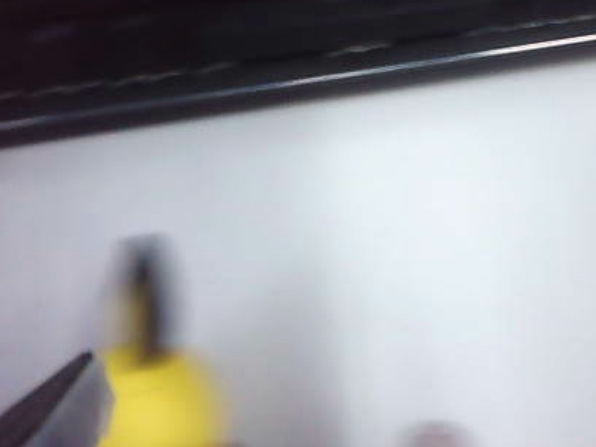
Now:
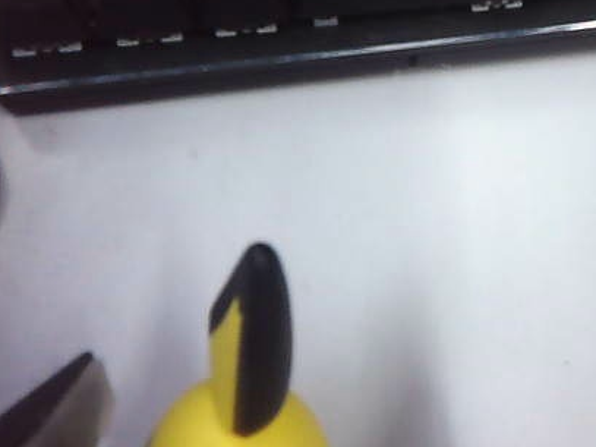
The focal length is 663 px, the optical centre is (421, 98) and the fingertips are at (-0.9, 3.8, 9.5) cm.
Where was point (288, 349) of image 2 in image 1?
[179, 308]
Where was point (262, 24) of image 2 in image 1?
[155, 72]
